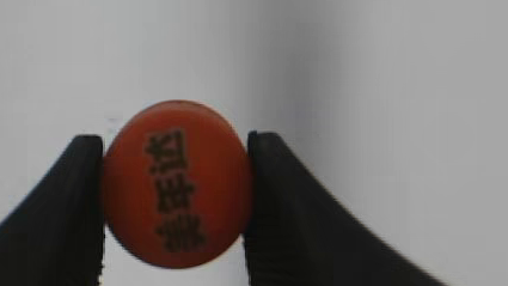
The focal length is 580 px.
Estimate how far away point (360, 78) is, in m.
0.404
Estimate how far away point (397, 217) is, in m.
0.397
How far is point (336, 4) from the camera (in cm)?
40.9
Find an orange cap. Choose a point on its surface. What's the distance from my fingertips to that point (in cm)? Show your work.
Where the fingertips would meet: pixel (177, 181), depth ≈ 12.1 cm
Orange cap: pixel (176, 181), depth ≈ 10.1 cm
Ahead = object depth − fingertip depth = 10.1 − 12.1 = -2.0 cm
Right of the fingertips ≈ 0.0 cm
Down from the fingertips ≈ -0.4 cm
Distance = √(ahead² + right² + down²) = √((-2.0)² + 0.0² + (-0.4)²) = 2.0 cm
